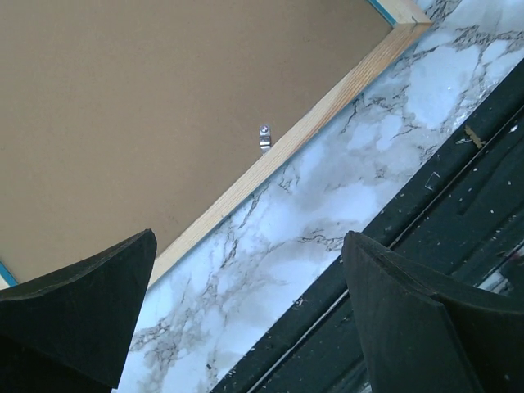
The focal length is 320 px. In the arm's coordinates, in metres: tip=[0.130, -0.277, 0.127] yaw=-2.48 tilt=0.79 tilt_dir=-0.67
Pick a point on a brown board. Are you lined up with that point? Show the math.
Brown board: at (137, 101)
Where the gripper would land if lowered straight down: (289, 208)
Gap right in the image ≈ -0.132 m
Gap up in the image ≈ 0.089 m
Image right, in the arm's axes = (cos(yaw), sin(yaw)) = (cos(-2.48), sin(-2.48)) = (-0.789, -0.614)
Image up, in the arm's axes = (-sin(yaw), cos(yaw)) = (0.614, -0.789)
Move = gap right · image right + gap up · image up = -0.132 · (-0.789, -0.614) + 0.089 · (0.614, -0.789) = (0.159, 0.011) m
Goal = tip + move = (0.130, -0.277) + (0.159, 0.011) = (0.289, -0.266) m
Distance to move = √(0.159² + 0.011²) = 0.159 m
Lined up (within 0.02 m)? 0.159 ≥ 0.02, so no
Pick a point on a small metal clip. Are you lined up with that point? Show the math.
Small metal clip: at (264, 141)
Where the gripper would land if lowered straight down: (289, 208)
Gap right in the image ≈ -0.017 m
Gap up in the image ≈ 0.053 m
Image right, in the arm's axes = (cos(yaw), sin(yaw)) = (cos(-2.48), sin(-2.48)) = (-0.789, -0.614)
Image up, in the arm's axes = (-sin(yaw), cos(yaw)) = (0.614, -0.789)
Move = gap right · image right + gap up · image up = -0.017 · (-0.789, -0.614) + 0.053 · (0.614, -0.789) = (0.046, -0.031) m
Goal = tip + move = (0.130, -0.277) + (0.046, -0.031) = (0.176, -0.308) m
Distance to move = √(0.046² + (-0.031)²) = 0.055 m
Lined up (within 0.02 m)? 0.055 ≥ 0.02, so no
